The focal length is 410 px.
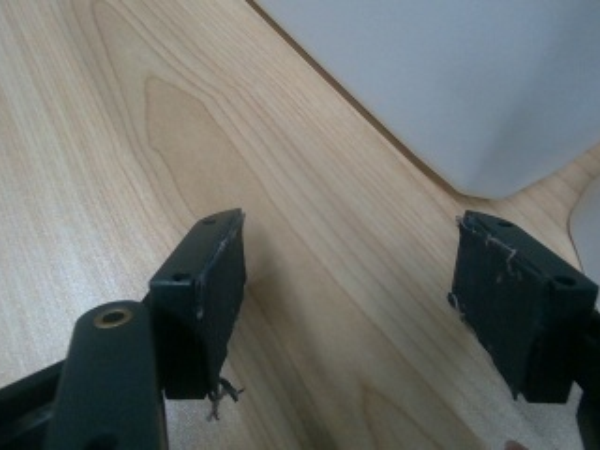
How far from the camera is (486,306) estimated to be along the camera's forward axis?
0.260 feet

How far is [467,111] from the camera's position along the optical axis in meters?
0.10

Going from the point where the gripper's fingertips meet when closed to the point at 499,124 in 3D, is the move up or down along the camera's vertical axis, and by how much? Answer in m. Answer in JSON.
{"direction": "up", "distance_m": 0.031}

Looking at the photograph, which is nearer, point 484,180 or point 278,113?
point 484,180

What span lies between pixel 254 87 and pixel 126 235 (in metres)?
0.07

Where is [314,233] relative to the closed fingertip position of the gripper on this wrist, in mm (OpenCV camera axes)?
(-8, -6, 5)

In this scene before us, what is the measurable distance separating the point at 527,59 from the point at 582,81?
0.036 feet

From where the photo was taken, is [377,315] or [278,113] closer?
[377,315]

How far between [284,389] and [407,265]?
0.05 meters

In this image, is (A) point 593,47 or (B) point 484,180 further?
(B) point 484,180

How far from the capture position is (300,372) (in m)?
0.10

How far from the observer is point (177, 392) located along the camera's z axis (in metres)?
0.07

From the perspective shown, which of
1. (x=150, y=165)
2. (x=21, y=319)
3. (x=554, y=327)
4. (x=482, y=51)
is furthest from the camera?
(x=150, y=165)

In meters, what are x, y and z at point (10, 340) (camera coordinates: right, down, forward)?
(-0.073, 0.029, 0.104)

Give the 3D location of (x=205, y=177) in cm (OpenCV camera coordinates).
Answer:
(-2.9, -1.5, 12.7)

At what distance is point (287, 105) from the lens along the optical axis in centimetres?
14.1

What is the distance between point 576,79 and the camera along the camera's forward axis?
7.6cm

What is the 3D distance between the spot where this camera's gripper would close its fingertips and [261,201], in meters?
0.03

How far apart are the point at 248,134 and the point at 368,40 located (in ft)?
0.16

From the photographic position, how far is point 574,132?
91mm

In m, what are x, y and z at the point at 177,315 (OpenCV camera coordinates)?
(-0.020, 0.015, 0.066)

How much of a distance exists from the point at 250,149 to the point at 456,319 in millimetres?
80

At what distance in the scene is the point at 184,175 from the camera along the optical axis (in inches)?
5.03

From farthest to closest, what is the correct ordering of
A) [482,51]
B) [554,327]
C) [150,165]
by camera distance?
[150,165] → [482,51] → [554,327]

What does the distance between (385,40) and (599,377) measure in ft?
0.30

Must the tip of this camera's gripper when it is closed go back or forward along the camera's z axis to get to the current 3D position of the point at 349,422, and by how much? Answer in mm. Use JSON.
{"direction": "back", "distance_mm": 20}

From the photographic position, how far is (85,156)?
132mm
